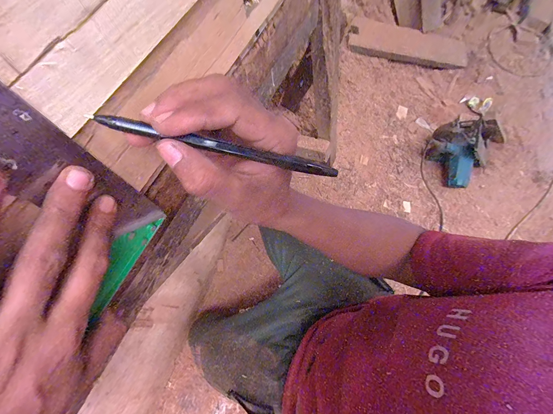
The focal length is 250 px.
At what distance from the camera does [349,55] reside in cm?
108.1

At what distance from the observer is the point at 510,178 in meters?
1.016

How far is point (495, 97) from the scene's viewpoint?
1.183 m

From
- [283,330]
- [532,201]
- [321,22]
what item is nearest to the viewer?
[321,22]

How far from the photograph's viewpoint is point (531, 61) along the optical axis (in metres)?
1.305

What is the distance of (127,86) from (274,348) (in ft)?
1.876

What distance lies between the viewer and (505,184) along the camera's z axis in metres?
1.006

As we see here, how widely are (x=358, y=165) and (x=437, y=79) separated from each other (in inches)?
24.95

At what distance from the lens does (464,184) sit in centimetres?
97.6

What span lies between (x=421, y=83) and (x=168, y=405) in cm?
159.4

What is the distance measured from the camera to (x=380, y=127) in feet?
3.578

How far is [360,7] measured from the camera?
1.144 metres

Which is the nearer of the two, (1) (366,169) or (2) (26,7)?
(2) (26,7)

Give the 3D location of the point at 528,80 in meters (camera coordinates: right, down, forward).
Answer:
(1.287, -0.647, 1.289)

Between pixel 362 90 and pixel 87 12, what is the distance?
3.910 ft

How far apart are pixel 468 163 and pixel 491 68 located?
64.9 centimetres

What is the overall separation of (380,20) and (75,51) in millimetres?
1422

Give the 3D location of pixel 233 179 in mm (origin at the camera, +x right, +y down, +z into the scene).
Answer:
(-28, -18, 167)

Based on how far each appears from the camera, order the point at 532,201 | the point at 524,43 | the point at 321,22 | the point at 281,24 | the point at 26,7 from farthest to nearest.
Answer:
the point at 524,43, the point at 532,201, the point at 321,22, the point at 281,24, the point at 26,7

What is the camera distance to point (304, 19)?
437 millimetres

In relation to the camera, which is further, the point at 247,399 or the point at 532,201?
the point at 532,201

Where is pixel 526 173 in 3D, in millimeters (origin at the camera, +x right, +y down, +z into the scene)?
(1020, -138, 1030)

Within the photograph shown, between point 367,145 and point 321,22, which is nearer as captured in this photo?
point 321,22
